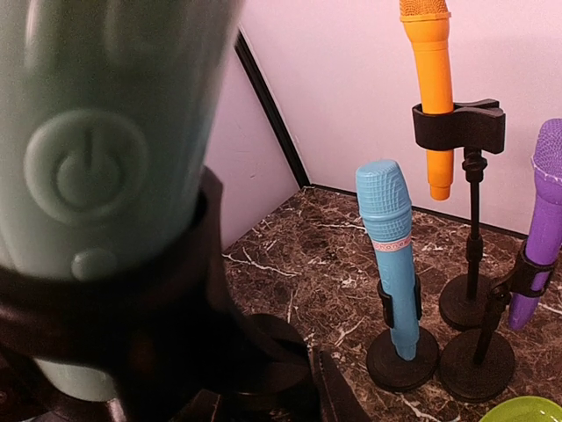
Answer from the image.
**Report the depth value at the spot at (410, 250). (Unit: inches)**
9.5 in.

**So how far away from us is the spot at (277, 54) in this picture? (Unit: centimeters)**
72.9 cm.

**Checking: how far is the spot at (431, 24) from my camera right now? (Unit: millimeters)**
197 mm.

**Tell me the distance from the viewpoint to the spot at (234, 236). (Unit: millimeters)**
928 mm.

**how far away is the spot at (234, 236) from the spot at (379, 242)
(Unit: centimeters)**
72.1 cm.

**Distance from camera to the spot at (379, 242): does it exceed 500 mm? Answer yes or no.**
No.

